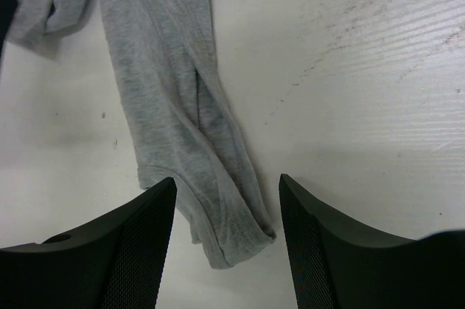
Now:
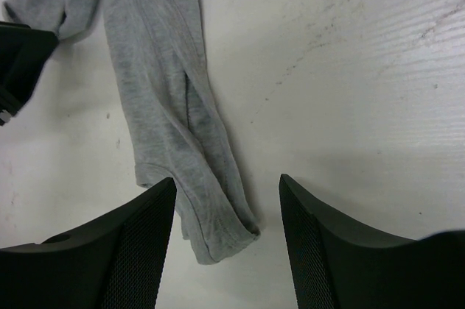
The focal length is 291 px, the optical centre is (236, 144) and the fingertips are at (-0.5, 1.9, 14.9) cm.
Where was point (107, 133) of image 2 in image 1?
[102, 133]
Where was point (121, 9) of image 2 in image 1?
[122, 3]
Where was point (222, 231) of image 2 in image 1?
[239, 235]
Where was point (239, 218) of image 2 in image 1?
[257, 221]
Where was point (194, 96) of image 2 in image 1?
[205, 97]
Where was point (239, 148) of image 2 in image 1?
[253, 151]
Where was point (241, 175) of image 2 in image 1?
[257, 178]
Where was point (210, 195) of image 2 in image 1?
[226, 199]
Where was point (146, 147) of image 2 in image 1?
[150, 149]
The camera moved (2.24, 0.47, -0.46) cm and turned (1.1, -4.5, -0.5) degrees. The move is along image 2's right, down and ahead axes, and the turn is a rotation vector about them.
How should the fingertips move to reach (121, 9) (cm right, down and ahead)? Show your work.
In image 1: (122, 3)
Lens distortion: small
With the camera's turn undone = (122, 3) rotated by (-1.1, 4.5, 0.5) degrees = (150, 13)
Disparity in x = 150 - 121 = 29 px
Pixels from centre = 150 - 236 = -86 px
Depth = (focal length * move right - pixels from centre * move ahead) / disparity = (291 * 2.24 - (-86) * (-0.46)) / 29 = (651.84 - 39.56) / 29 = 612.28 / 29 = 21.1 cm
Right of the camera = (x - centre x) * depth / focal length = (121 - 236) * 21.1 / 291 = -8.3 cm
Down from the camera = (y - centre y) * depth / focal length = (9 - 144) * 21.1 / 291 = -9.8 cm
Offset = (right, down, depth) - fingertips = (-8.3, -9.8, 21.1) - (-0.5, 1.9, 14.9) = (-7.8, -11.7, 6.2) cm
Is that point where the fingertips would close? no
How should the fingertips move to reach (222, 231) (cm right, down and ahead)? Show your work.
In image 1: (239, 235)
Lens distortion: small
With the camera's turn undone = (239, 235) rotated by (-1.1, 4.5, 0.5) degrees = (261, 242)
Disparity in x = 261 - 222 = 39 px
Pixels from centre = 261 - 236 = 25 px
Depth = (focal length * move right - pixels from centre * move ahead) / disparity = (291 * 2.24 - 25 * (-0.46)) / 39 = (651.84 - (-11.5)) / 39 = 663.34 / 39 = 17.0 cm
Right of the camera = (x - centre x) * depth / focal length = (222 - 236) * 17.0 / 291 = -0.8 cm
Down from the camera = (y - centre y) * depth / focal length = (231 - 144) * 17.0 / 291 = 5.1 cm
Offset = (right, down, depth) - fingertips = (-0.8, 5.1, 17.0) - (-0.5, 1.9, 14.9) = (-0.3, 3.2, 2.1) cm
Is that point where the fingertips would close? no
